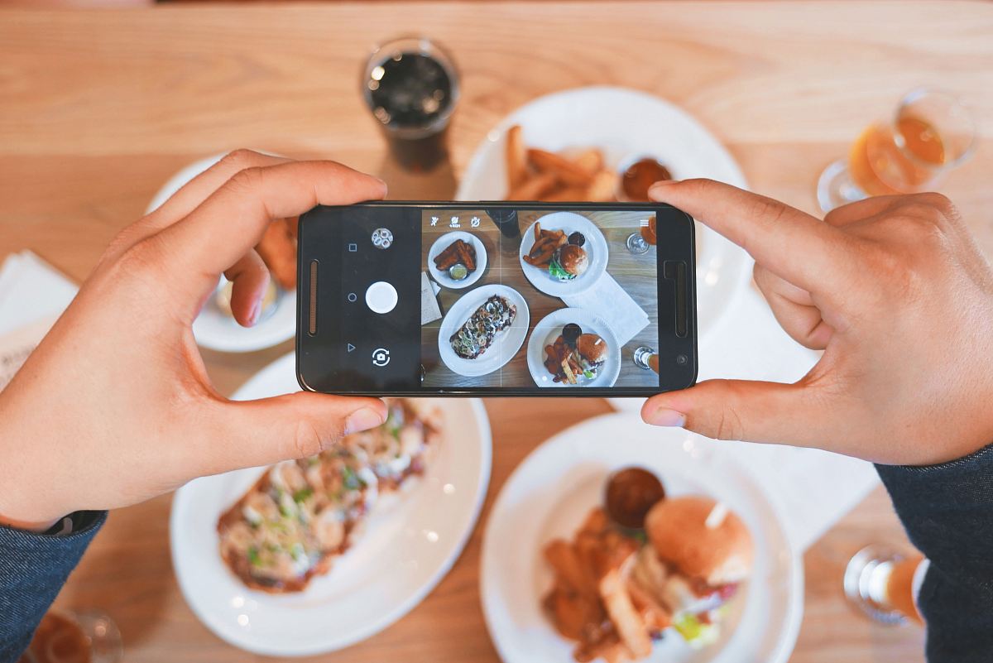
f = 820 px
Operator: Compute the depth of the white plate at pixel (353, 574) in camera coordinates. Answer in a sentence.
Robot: From the viewpoint of this photo, the white plate at pixel (353, 574) is 646 mm away.
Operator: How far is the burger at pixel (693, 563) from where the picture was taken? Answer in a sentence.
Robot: The camera's distance to the burger at pixel (693, 563) comes out to 608 mm.
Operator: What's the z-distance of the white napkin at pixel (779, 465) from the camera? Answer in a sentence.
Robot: Measured from the camera, the white napkin at pixel (779, 465) is 658 mm away.
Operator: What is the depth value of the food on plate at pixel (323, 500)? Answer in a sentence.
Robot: The food on plate at pixel (323, 500) is at a depth of 657 mm.
